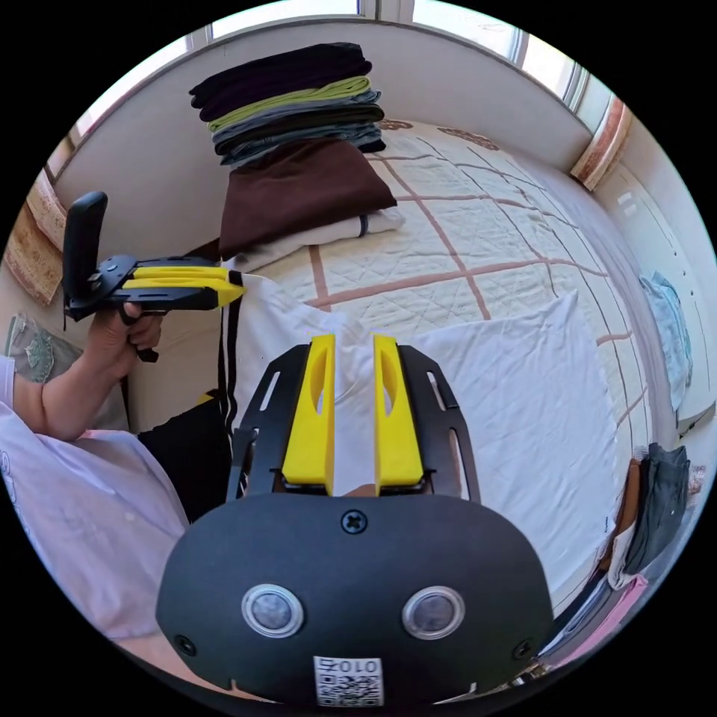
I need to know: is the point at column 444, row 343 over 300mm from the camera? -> No.
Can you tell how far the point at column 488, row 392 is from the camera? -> 19.6cm.
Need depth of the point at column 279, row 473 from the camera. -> 6.2cm.
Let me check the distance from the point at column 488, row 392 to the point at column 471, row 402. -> 2.4cm.
